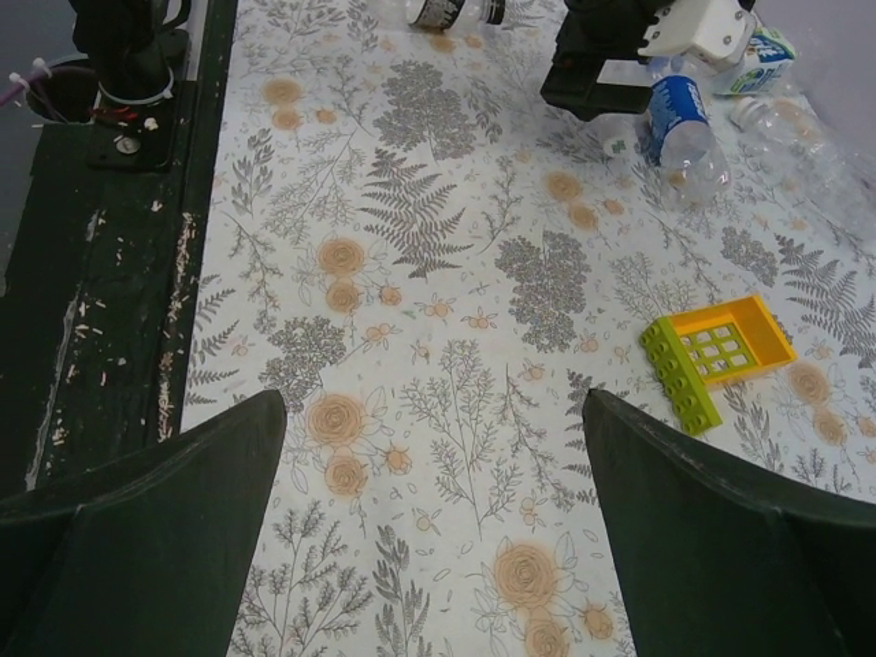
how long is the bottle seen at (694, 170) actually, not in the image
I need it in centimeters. 13.6 centimeters
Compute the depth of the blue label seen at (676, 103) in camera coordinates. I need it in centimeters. 53.9 centimeters
